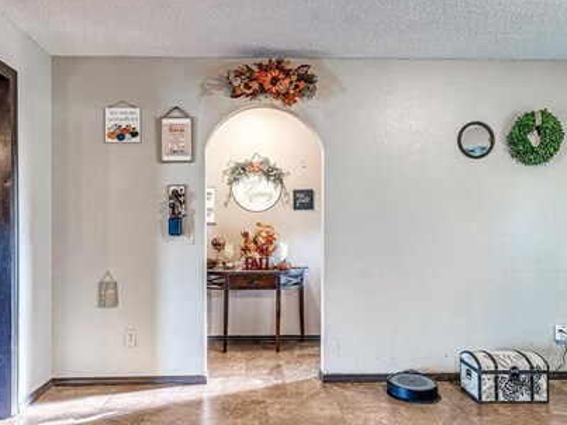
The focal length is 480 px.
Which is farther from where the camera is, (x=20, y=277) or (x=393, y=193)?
(x=393, y=193)

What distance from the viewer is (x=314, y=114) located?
3.44m

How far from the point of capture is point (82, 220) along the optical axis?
340 cm

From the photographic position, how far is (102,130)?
134 inches

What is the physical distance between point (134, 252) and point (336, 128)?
1.71m

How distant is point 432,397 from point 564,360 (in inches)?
47.3

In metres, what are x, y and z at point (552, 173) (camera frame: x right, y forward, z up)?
(1.99, 3.52, 0.29)

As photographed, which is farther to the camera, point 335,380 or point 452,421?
point 335,380

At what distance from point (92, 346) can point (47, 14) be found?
2.20 meters

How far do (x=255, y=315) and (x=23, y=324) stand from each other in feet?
7.44

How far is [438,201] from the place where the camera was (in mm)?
3493

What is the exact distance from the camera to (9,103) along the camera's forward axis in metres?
2.81

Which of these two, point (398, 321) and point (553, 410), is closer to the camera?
point (553, 410)

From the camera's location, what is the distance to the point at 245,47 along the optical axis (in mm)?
3211

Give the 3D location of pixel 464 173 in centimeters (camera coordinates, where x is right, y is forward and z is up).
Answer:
(134, 350, 28)

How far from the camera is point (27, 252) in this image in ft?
10.00

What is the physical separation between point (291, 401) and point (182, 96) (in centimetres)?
223

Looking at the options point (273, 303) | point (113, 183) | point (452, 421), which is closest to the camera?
point (452, 421)

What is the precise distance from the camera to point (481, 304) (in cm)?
350

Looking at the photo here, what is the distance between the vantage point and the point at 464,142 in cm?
349

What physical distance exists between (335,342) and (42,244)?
216 cm

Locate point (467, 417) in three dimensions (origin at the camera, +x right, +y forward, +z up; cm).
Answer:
(110, 285, -122)

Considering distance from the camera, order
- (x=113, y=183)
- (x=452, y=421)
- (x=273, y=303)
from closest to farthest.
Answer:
(x=452, y=421) < (x=113, y=183) < (x=273, y=303)
